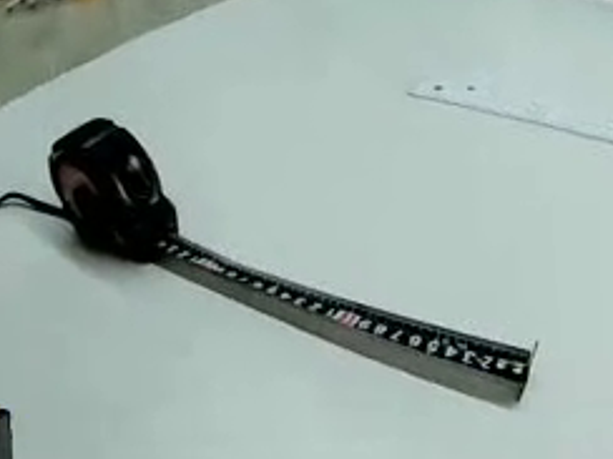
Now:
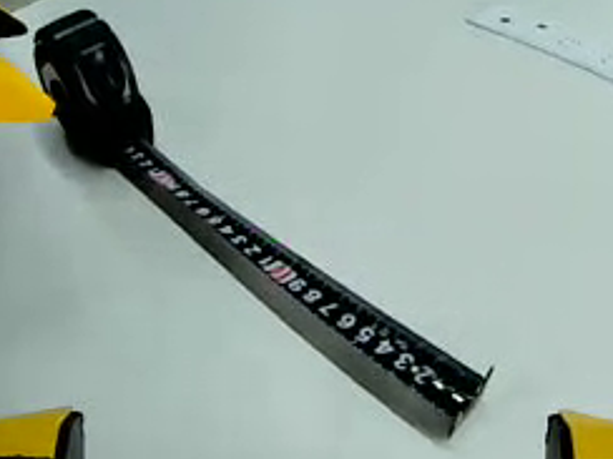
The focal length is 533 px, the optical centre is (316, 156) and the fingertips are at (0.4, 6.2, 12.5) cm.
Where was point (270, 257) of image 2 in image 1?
[332, 309]
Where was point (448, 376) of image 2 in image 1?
[504, 358]
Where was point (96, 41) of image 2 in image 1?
[128, 147]
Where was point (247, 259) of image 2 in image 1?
[315, 316]
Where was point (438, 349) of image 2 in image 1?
[491, 341]
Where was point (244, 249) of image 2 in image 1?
[308, 308]
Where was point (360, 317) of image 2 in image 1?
[424, 335]
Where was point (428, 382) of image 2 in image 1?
[492, 366]
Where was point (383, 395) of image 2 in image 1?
[458, 385]
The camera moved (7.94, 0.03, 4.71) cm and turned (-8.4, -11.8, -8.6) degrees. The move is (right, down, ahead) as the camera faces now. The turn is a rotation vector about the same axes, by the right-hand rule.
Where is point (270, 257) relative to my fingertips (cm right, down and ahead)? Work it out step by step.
Match in image 1: (332, 309)
Lens distortion: small
Without the rotation = (332, 309) rotated by (8.4, 11.8, 8.6) degrees = (424, 239)
Disparity in x = 424 - 270 = 154 px
Pixels from centre = 424 - 316 = 108 px
Depth = (focal length * move right - pixels from centre * move ahead) / disparity = (533 * 7.94 - 108 * 4.71) / 154 = (4232.02 - 508.68) / 154 = 3723.34 / 154 = 24.2 cm
Right of the camera = (x - centre x) * depth / focal length = (270 - 316) * 24.2 / 533 = -2.1 cm
Down from the camera = (y - centre y) * depth / focal length = (257 - 156) * 24.2 / 533 = 4.6 cm
From the fingertips = (right, down, depth) - fingertips = (-2.1, 4.6, 24.2) - (0.4, 6.2, 12.5) = (-2.5, -1.6, 11.7) cm
If I closed now, would that point be between the fingertips? no
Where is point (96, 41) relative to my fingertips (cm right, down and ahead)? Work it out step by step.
Match in image 1: (128, 147)
Lens distortion: noticeable, but triangulation still works here
Without the rotation = (128, 147) rotated by (8.4, 11.8, 8.6) degrees = (251, 51)
Disparity in x = 251 - 96 = 155 px
Pixels from centre = 251 - 316 = -65 px
Depth = (focal length * move right - pixels from centre * move ahead) / disparity = (533 * 7.94 - (-65) * 4.71) / 155 = (4232.02 - (-306.15)) / 155 = 4538.17 / 155 = 29.3 cm
Right of the camera: about -13.1 cm
Down from the camera: about -6.9 cm
From the fingertips = (right, down, depth) - fingertips = (-13.1, -6.9, 29.3) - (0.4, 6.2, 12.5) = (-13.5, -13.1, 16.8) cm
If I closed now, would that point be between the fingertips? no
